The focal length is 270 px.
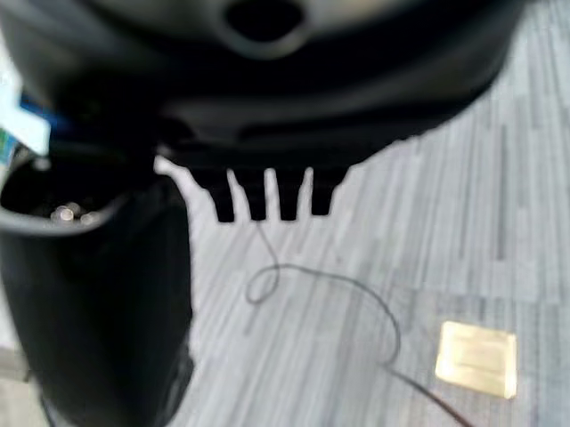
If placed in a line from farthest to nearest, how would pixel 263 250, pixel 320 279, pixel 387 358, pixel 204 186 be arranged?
pixel 263 250, pixel 320 279, pixel 387 358, pixel 204 186

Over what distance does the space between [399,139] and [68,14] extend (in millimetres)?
67

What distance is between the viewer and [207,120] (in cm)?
5.6

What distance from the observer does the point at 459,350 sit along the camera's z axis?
540 mm

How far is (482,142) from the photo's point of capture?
2.523 feet

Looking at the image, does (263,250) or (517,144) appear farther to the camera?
(263,250)

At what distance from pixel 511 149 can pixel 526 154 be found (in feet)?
0.13

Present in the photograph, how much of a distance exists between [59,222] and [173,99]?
39 mm

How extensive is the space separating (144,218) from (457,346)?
2.179ft

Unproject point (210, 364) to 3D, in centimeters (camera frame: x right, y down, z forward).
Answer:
(-25.4, 49.2, 92.9)

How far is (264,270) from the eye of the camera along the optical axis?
3.385 ft

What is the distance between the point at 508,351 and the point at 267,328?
0.61 meters

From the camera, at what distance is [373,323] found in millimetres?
674

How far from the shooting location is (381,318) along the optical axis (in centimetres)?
66.8

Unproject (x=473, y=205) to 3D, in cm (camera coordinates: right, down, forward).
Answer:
(48.2, -4.2, 68.4)

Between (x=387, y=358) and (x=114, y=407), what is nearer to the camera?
(x=114, y=407)

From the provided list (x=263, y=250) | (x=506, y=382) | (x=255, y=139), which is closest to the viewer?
(x=255, y=139)

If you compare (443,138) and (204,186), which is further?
(443,138)

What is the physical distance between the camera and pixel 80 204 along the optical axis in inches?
2.59

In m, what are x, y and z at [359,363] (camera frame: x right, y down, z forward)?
(0.180, 0.338, 0.642)

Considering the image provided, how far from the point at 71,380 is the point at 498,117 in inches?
41.07

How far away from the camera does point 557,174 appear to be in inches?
23.78

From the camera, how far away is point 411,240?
2.411 feet
